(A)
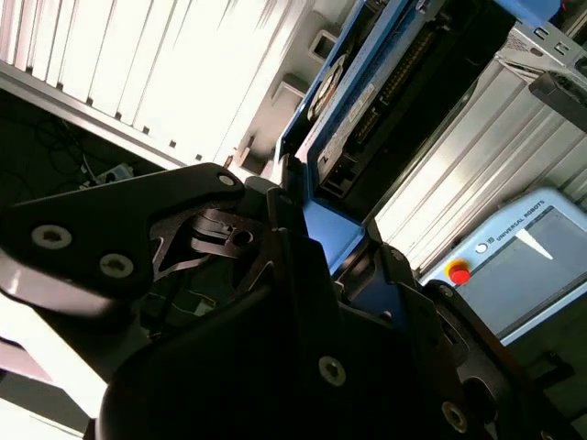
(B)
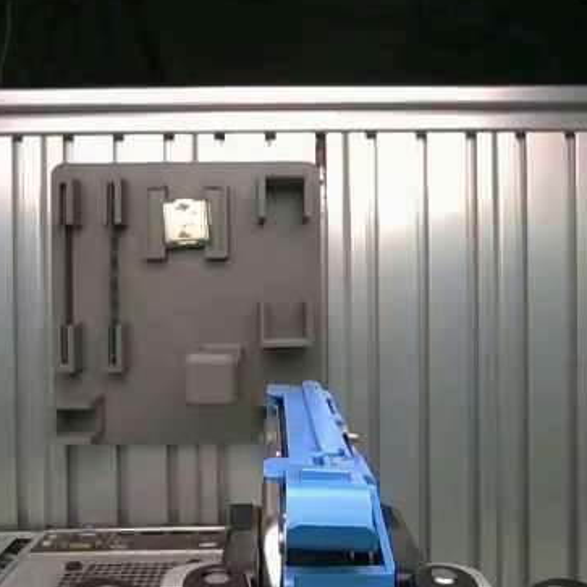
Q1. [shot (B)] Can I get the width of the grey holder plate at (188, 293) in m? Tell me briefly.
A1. Maybe 0.205 m.

